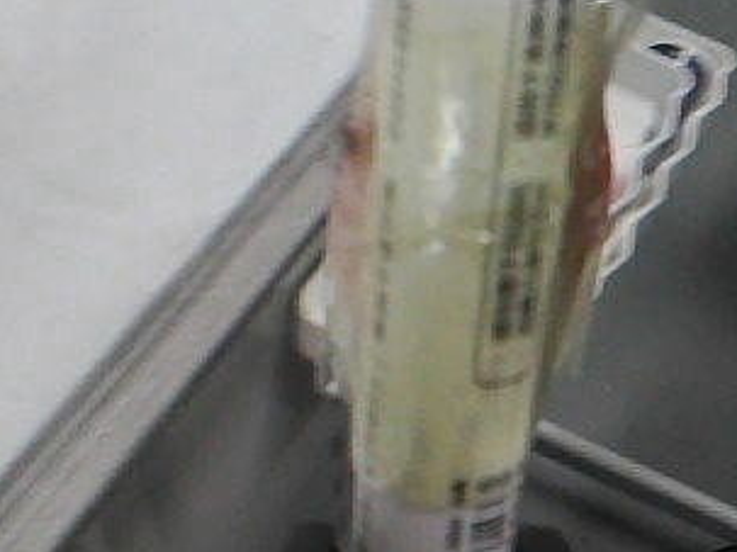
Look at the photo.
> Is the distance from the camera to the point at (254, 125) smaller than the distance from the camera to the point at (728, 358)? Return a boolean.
true
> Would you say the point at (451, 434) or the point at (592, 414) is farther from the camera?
point at (592, 414)
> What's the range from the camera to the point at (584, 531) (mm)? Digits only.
1199
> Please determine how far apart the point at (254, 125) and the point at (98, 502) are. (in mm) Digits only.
95
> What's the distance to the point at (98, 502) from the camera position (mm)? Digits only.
244
